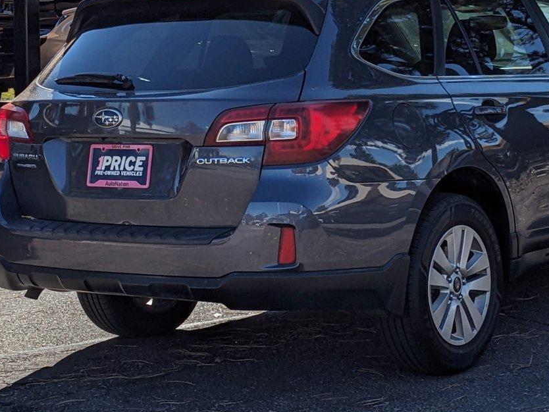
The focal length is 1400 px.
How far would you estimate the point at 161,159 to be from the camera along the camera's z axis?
5477 mm

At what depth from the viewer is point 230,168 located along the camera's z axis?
532cm

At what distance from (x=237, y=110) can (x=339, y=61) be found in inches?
18.8

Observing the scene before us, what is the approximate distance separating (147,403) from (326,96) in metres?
1.41

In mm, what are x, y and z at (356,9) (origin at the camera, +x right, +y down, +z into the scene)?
(334, -803, 5697)

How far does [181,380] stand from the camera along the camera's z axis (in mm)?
5969

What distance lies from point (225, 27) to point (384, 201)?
96cm

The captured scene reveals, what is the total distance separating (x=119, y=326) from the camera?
6.70 metres

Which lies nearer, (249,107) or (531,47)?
(249,107)

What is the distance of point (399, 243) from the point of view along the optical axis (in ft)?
18.1

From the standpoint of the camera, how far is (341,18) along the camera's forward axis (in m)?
5.61

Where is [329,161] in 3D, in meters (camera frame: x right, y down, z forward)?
(0.21, -0.17, 5.32)

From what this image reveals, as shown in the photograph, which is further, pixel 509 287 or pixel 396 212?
pixel 509 287

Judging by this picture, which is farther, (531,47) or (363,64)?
(531,47)

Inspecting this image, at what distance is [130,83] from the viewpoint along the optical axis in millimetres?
5675

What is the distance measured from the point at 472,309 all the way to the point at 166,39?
1708mm

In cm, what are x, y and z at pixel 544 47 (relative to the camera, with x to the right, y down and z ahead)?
(130, -77, 669)

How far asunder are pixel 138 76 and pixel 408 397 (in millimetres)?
1683

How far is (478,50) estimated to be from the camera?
6.29 m

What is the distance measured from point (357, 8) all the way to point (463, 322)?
1382 mm

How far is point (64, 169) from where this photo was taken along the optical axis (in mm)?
5740
